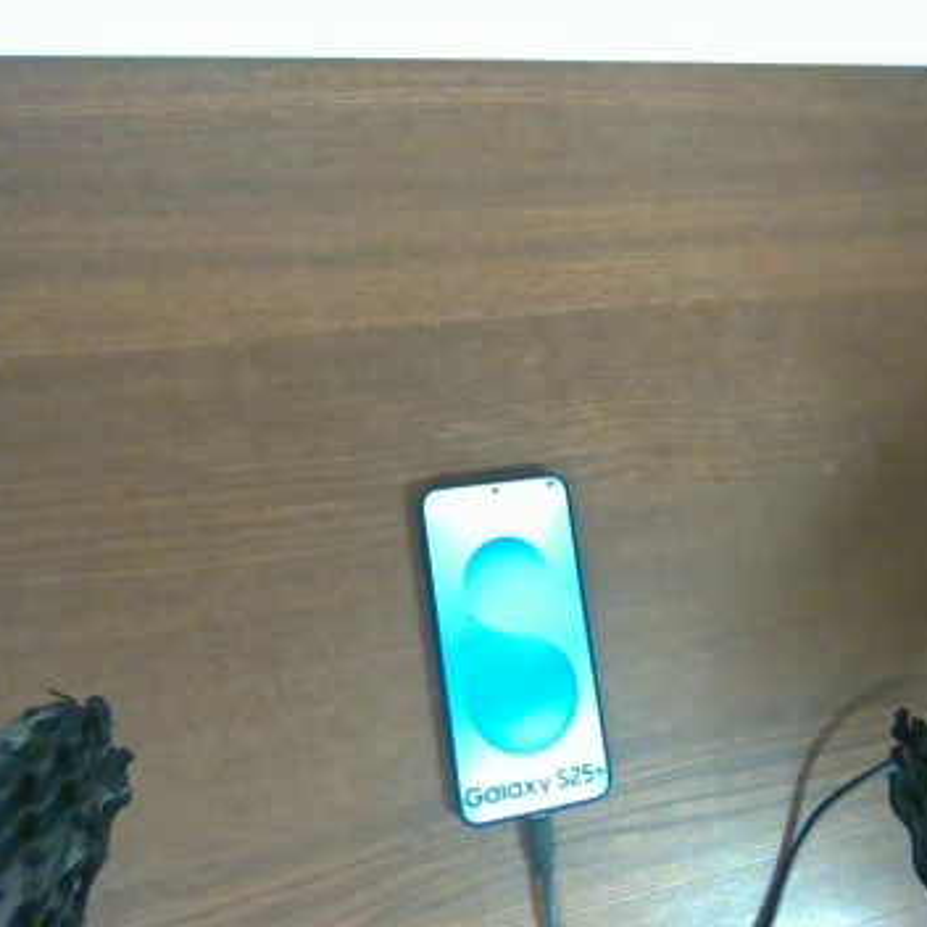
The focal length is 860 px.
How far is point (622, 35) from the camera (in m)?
0.47
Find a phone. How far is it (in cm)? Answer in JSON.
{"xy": [509, 607], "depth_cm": 41.2}
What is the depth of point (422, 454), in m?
0.42
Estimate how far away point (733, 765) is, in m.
0.44
